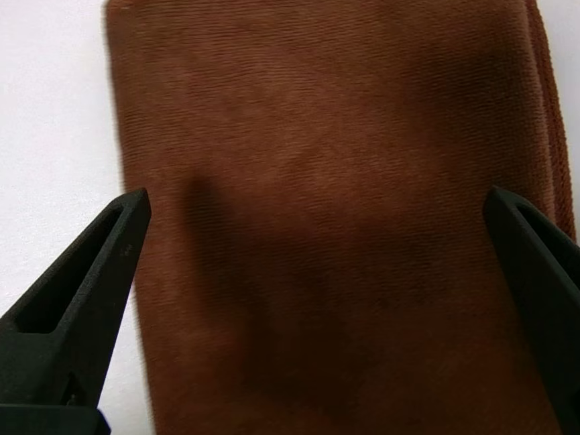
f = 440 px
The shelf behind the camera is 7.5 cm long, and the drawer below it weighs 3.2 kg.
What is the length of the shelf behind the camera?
The shelf behind the camera is 7.5 cm long.
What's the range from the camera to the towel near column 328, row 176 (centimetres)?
15.7 cm.
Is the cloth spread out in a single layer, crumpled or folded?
It looks neatly folded, with layers showing along its right edge.
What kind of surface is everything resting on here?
It is resting on a plain white or pale grey surface.
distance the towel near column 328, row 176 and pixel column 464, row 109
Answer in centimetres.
5.7 cm.
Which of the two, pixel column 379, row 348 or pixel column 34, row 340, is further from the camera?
Pixel column 379, row 348.
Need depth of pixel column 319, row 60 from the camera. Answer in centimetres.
16.4 cm.
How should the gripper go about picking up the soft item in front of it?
Pinch it gently near an edge and lift slowly so that it keeps its shape.
